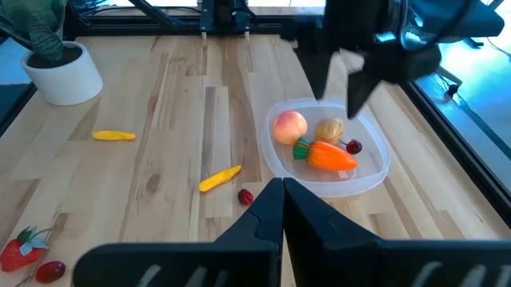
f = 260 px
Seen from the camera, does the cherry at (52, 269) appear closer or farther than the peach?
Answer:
Closer.
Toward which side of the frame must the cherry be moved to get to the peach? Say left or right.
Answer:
Right.
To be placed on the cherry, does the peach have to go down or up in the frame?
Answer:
Down.
